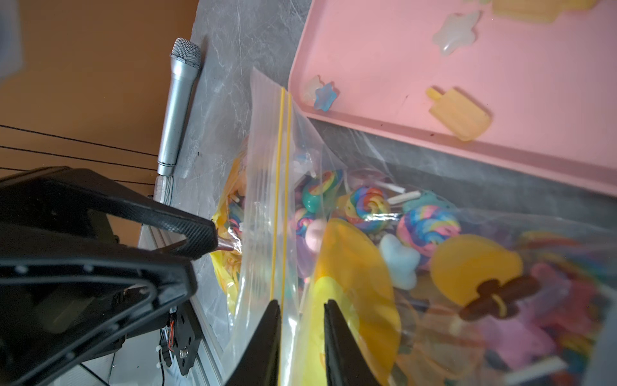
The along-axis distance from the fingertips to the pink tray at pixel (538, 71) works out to 0.05 metres.
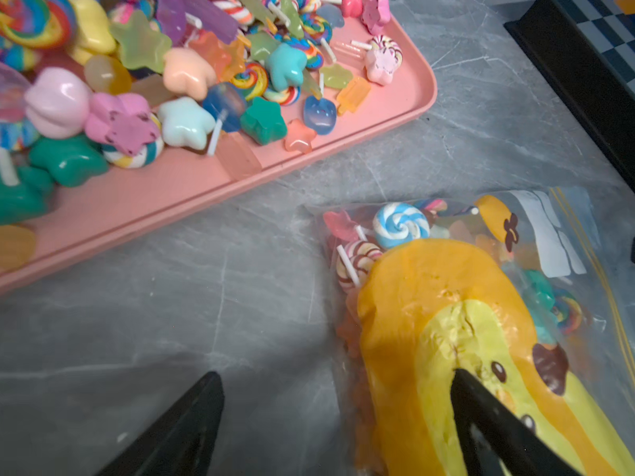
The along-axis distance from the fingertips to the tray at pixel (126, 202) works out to 0.04 metres.
